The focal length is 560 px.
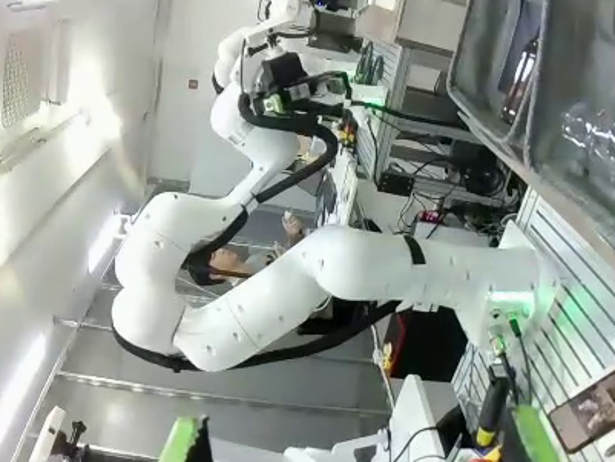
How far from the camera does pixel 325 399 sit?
12.035ft

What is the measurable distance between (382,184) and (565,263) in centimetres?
166.0

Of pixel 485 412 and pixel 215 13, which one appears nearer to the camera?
pixel 485 412

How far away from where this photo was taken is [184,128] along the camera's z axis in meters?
5.537

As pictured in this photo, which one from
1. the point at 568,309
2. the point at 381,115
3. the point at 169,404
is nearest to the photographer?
the point at 568,309

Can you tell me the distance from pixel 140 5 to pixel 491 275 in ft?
14.409

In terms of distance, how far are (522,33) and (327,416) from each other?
3240 millimetres

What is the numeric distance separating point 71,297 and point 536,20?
3.949 meters

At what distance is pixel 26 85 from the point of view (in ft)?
8.858

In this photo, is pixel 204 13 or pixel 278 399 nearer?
pixel 278 399

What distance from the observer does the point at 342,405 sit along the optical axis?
11.925ft

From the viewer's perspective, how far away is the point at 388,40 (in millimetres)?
2269

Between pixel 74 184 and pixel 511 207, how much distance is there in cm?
291.0

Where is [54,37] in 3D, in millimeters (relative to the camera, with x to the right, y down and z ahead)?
(-1477, -1131, 2864)

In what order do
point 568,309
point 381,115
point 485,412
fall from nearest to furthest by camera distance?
1. point 568,309
2. point 485,412
3. point 381,115

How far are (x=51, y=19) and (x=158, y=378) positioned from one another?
7.808 ft

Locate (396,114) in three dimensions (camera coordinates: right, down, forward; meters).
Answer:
(0.363, -0.485, 2.236)

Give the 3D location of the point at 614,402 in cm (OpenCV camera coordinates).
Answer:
(36.4, 20.2, 56.5)

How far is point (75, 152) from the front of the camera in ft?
11.910

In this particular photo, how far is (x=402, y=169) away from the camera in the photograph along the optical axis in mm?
2482

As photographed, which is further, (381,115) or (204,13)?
(204,13)

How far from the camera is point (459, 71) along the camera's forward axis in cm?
87.4

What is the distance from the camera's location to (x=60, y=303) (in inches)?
148.44
